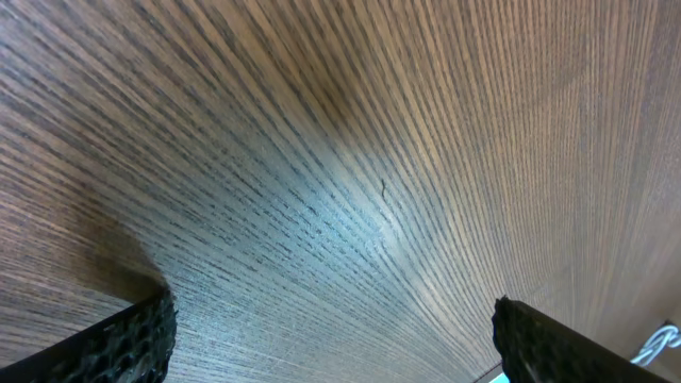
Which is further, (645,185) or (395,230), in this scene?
(645,185)

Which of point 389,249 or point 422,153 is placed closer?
point 422,153

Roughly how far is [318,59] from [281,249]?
0.186ft

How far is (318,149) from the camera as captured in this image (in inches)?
3.63

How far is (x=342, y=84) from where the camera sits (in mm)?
85

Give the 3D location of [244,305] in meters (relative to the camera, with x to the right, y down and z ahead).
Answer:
(-0.032, 0.037, 0.112)

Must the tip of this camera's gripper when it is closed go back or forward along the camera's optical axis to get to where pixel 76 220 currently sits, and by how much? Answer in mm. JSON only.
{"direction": "back", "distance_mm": 21}

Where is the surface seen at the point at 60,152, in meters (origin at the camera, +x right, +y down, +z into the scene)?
(-0.055, -0.008, 0.066)

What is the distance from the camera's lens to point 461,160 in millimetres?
122

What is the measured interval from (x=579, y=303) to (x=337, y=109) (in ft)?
1.086

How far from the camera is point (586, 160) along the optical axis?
0.164m

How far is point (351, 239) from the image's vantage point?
0.118 m

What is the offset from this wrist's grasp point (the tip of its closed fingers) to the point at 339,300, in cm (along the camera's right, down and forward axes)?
(0.0, 0.8, 4.0)

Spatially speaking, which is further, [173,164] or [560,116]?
[560,116]

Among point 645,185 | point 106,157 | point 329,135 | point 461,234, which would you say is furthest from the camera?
point 645,185

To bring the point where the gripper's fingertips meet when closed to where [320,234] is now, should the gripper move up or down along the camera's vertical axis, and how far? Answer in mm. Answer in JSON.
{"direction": "up", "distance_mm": 20}

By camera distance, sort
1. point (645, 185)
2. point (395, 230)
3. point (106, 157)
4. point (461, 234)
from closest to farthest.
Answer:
point (106, 157) → point (395, 230) → point (461, 234) → point (645, 185)

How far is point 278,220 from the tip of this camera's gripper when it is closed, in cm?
3.1

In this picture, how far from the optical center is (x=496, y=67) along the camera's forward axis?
0.105 m

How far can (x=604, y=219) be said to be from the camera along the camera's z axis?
21.9 centimetres

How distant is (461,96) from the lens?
105 mm

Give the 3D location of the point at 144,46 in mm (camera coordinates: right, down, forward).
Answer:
(-36, -27, 63)

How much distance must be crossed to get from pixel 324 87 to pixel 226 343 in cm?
9.2

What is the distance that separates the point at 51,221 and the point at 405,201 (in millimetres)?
96

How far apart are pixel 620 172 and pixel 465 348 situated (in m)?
0.144

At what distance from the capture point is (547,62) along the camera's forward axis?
0.114 meters

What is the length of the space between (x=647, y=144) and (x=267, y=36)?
21.5 centimetres
